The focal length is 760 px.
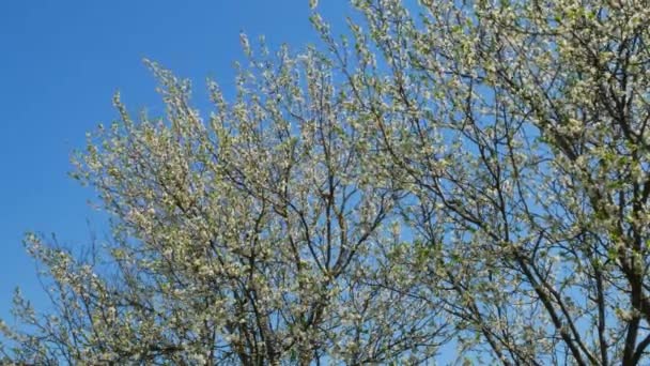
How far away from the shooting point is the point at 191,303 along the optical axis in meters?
10.8

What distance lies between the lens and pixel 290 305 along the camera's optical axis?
36.1 ft

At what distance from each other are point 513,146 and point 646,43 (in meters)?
1.71

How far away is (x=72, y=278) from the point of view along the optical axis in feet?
40.8

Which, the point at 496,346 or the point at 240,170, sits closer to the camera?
the point at 496,346

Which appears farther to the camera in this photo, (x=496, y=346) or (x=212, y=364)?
(x=212, y=364)

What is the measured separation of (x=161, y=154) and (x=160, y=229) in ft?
4.98

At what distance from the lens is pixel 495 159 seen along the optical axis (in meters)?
8.15

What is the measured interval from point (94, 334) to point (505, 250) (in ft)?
21.9

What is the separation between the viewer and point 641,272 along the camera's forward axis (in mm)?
6883

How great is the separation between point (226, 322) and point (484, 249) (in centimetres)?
410

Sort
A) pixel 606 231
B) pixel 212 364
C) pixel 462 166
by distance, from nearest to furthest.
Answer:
pixel 606 231, pixel 462 166, pixel 212 364

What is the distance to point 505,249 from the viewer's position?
7652 mm

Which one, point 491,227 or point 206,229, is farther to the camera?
point 206,229

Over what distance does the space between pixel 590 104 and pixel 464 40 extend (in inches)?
59.7

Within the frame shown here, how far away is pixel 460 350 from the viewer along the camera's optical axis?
28.7 feet

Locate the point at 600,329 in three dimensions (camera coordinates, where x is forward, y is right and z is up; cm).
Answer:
(756, 274, -145)

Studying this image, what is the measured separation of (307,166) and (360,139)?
3825mm

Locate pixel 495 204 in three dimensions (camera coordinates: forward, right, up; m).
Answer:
(8.06, 1.81, -0.23)

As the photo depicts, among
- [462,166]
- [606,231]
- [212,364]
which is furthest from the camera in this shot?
[212,364]

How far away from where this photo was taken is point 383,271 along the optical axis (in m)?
10.3

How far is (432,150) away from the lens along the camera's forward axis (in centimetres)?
850

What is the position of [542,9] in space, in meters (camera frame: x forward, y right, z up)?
(8.36, 2.39, 1.91)
